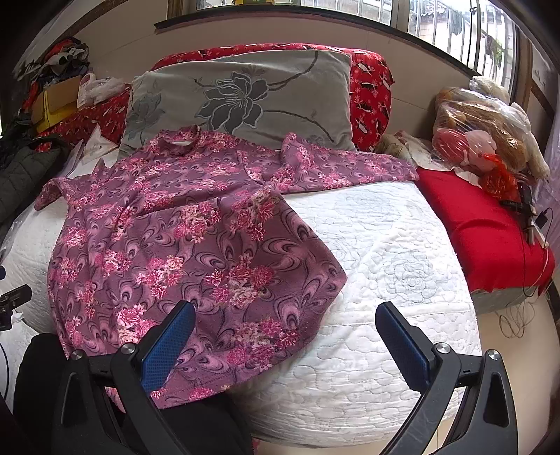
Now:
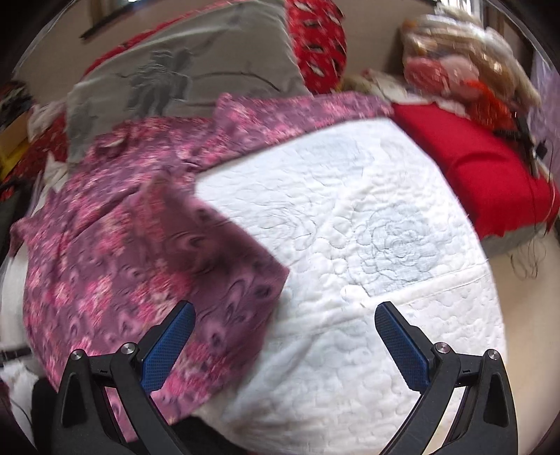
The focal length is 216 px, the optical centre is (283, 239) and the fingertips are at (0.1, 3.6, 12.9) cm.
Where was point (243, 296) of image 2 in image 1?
[318, 289]
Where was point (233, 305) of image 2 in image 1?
[310, 295]
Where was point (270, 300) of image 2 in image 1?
[335, 295]
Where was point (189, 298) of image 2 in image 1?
[267, 287]
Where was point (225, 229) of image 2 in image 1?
[315, 243]
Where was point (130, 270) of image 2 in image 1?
[207, 257]
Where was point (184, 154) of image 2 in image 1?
[255, 177]
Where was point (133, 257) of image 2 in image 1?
[212, 247]
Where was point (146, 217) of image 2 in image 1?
[249, 219]
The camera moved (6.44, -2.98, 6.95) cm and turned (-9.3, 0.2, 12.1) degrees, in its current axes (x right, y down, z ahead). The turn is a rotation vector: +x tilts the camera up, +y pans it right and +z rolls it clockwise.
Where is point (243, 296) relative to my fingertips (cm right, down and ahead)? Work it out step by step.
In image 1: (318, 289)
Lens distortion: small
Without the rotation = (318, 289) rotated by (9.3, -0.2, -12.1) degrees = (322, 245)
Shift in x = 322 - 243 = 79 px
Pixels from centre = 322 - 283 = 39 px
Depth = (focal length * move right - pixels from centre * move ahead) / shift = (216 * 6.44 - 39 * 6.95) / 79 = (1391.04 - 271.05) / 79 = 1119.99 / 79 = 14.2 cm
Right of the camera: about -2.8 cm
Down from the camera: about 3.9 cm
Offset = (right, down, depth) - fingertips = (-2.8, 3.9, 14.2) - (0.1, 3.6, 12.9) = (-2.9, 0.3, 1.3) cm
If I closed now, would that point be between the fingertips? maybe
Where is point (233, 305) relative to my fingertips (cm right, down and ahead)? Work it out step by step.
In image 1: (310, 295)
Lens distortion: small
Without the rotation = (310, 295) rotated by (9.3, -0.2, -12.1) degrees = (316, 252)
Shift in x = 316 - 233 = 83 px
Pixels from centre = 316 - 283 = 33 px
Depth = (focal length * move right - pixels from centre * move ahead) / shift = (216 * 6.44 - 33 * 6.95) / 83 = (1391.04 - 229.35) / 83 = 1161.69 / 83 = 14.0 cm
Right of the camera: about -3.4 cm
Down from the camera: about 4.5 cm
Offset = (right, down, depth) - fingertips = (-3.4, 4.5, 14.0) - (0.1, 3.6, 12.9) = (-3.5, 0.9, 1.1) cm
If I closed now, would that point be between the fingertips? maybe
